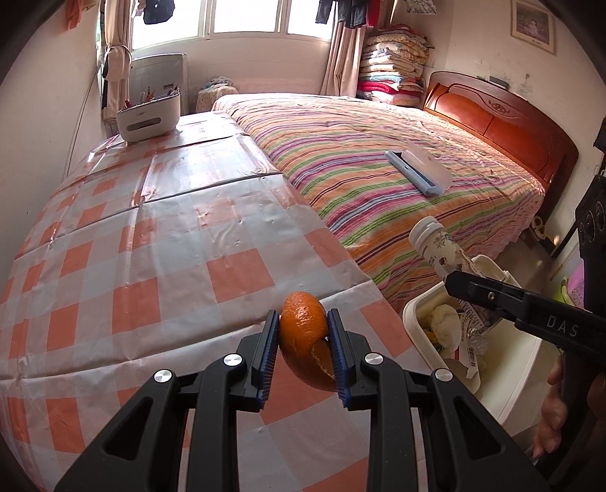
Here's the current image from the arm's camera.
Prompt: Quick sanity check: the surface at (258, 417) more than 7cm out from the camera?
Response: yes

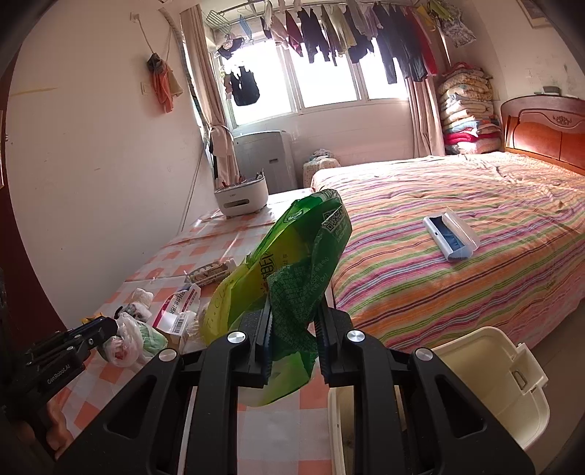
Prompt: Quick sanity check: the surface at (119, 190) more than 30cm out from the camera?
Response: yes

